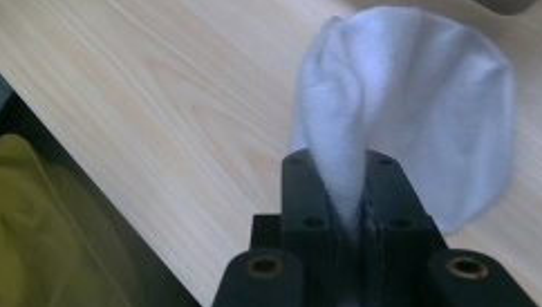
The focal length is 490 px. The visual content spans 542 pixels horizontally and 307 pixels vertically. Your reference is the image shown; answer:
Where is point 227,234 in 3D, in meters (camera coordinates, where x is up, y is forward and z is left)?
(-0.039, 0.238, 0.021)

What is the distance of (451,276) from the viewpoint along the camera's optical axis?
0.07 meters

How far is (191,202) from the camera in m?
0.25

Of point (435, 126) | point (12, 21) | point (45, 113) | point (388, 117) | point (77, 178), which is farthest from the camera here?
point (77, 178)

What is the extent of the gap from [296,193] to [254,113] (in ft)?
0.49

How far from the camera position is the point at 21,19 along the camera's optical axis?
322 mm

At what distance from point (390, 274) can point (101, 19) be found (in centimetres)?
26.2

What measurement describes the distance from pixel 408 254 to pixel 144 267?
26.5cm

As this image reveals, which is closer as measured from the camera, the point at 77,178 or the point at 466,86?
the point at 466,86

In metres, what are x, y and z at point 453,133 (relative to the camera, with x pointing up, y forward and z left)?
(0.007, 0.171, -0.065)

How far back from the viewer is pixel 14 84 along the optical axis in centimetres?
31.6

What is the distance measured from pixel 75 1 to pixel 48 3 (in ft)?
0.08

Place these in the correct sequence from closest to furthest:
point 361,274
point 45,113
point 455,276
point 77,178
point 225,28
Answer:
1. point 455,276
2. point 361,274
3. point 225,28
4. point 45,113
5. point 77,178

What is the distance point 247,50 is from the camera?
24.5 cm

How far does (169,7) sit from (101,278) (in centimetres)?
17.1

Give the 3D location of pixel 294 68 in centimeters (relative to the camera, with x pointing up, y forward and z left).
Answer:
(4.1, 23.3, -1.2)

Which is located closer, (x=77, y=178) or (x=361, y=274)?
(x=361, y=274)

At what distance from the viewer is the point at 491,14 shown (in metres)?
0.20

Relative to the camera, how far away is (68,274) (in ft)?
1.04

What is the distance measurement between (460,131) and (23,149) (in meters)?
0.35

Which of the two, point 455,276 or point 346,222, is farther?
point 346,222

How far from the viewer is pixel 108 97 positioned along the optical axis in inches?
11.06

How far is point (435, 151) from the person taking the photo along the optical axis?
17.0 cm
